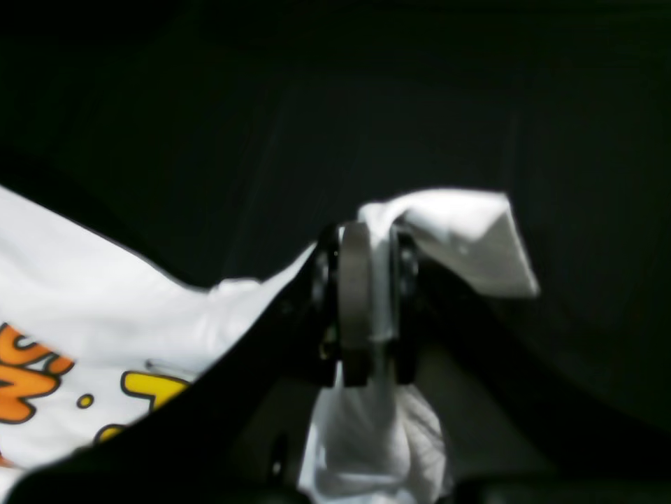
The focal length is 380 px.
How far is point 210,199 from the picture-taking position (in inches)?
12.93

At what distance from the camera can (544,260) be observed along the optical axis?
272 mm

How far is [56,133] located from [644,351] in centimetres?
52.0

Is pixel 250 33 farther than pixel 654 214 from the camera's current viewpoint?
Yes

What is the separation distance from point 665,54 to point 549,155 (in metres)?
0.154

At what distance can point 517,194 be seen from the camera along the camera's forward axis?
29.0 centimetres

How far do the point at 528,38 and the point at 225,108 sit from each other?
285 mm

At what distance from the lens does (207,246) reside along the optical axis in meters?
0.314

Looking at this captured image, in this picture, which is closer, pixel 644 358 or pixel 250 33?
pixel 644 358

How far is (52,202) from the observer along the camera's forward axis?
354mm

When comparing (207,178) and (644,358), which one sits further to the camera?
(207,178)

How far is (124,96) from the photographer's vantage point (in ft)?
1.258

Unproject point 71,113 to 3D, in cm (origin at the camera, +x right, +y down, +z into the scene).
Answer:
(-24.8, -13.1, 38.6)

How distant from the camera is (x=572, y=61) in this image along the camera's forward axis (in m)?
0.322

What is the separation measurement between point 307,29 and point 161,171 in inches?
7.63

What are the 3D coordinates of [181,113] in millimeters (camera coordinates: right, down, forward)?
(-139, -126, 365)

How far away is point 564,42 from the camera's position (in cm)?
33.0

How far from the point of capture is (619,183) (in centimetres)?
28.1

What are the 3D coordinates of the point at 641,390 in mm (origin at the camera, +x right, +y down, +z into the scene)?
(202, 91, 233)

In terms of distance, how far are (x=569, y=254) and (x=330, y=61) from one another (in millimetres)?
268
